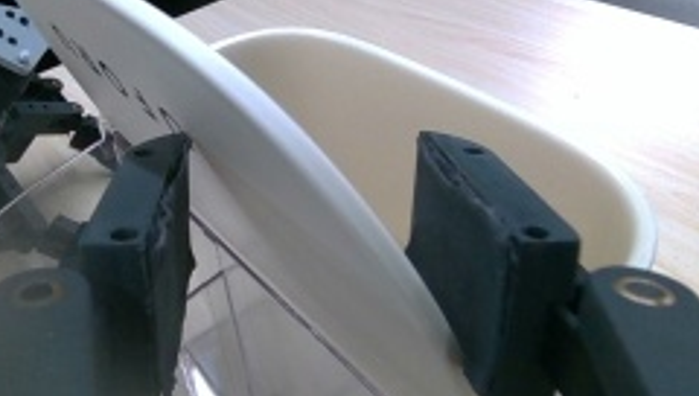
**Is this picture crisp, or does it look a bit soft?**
It looks a bit soft and low in resolution, with little fine detail.

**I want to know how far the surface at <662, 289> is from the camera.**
74 millimeters

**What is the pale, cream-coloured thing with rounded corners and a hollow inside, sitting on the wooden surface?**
A plastic bin

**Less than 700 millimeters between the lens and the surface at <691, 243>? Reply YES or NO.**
YES

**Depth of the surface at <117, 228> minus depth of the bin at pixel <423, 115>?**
-137 millimeters

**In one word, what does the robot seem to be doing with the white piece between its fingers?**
Grasping

